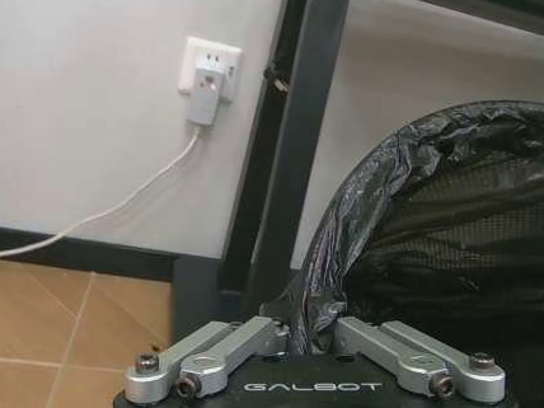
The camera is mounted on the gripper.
which is deeper the spot at pixel (331, 20) or the spot at pixel (375, 94)
The spot at pixel (375, 94)
how far away is the spot at pixel (407, 66) from the camera in this shot
[inches] Round it. Spell it out.
Thirty-two inches
Given the spot at pixel (41, 211) and the spot at pixel (15, 360), return the one farther from the camera.
The spot at pixel (41, 211)
